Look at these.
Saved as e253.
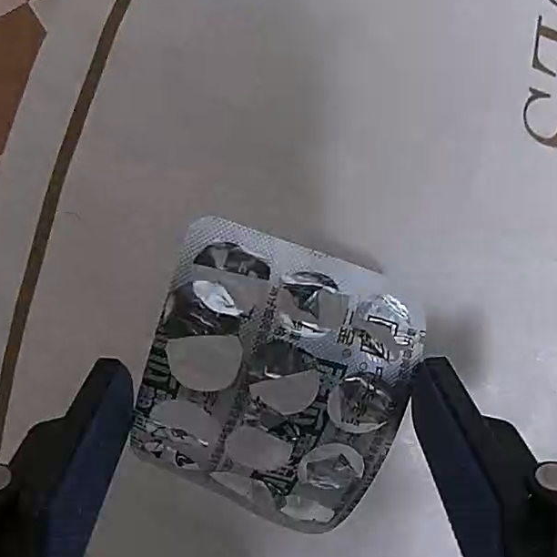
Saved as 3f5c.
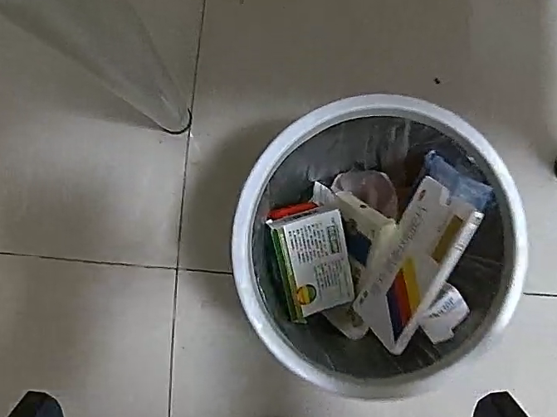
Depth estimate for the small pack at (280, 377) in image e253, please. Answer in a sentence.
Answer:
The camera sees the small pack at (280, 377) in image e253 at a depth of 10.7 cm.
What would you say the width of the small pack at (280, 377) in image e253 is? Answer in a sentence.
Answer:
The breadth of the small pack at (280, 377) in image e253 is about 5.3 cm.
